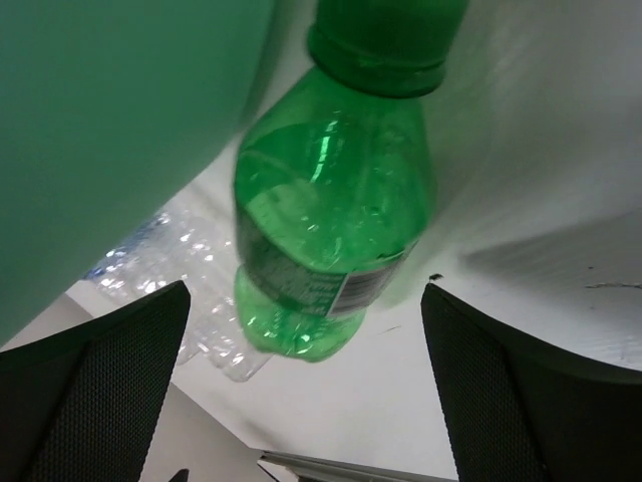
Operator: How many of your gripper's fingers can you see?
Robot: Two
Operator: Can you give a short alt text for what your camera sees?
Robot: A green bottle lies between two black gripper fingers, with a clear plastic item behind it on a pale surface.
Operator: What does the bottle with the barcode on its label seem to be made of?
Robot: Translucent plastic
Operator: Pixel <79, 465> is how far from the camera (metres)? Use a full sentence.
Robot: Measured from the camera, pixel <79, 465> is 0.086 m away.
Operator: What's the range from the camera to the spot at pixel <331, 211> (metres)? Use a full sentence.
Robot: The spot at pixel <331, 211> lies at roughly 0.109 m from the camera.
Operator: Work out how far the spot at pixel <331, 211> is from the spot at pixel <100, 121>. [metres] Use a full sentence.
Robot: The direct distance between the spot at pixel <331, 211> and the spot at pixel <100, 121> works out to 0.060 m.
